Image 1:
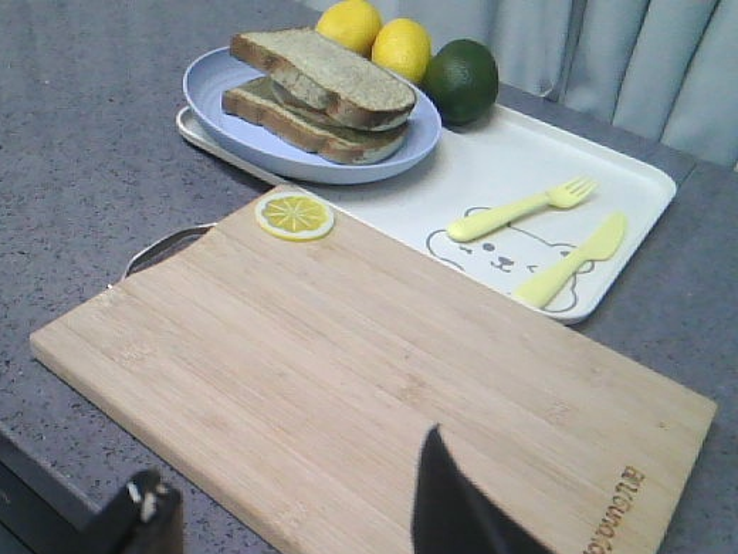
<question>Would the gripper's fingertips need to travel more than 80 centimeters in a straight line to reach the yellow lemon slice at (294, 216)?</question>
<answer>No</answer>
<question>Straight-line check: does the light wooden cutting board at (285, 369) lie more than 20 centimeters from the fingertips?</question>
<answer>Yes</answer>
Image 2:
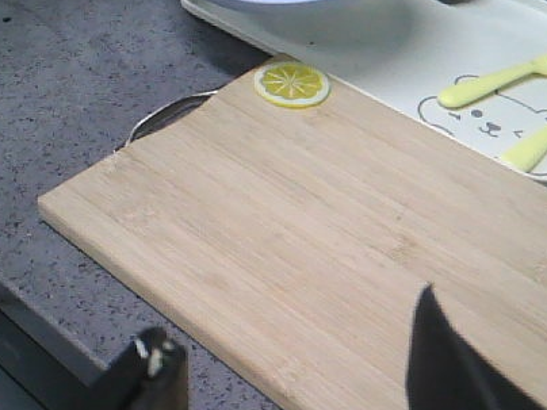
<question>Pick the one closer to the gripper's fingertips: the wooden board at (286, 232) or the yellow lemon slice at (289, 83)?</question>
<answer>The wooden board</answer>
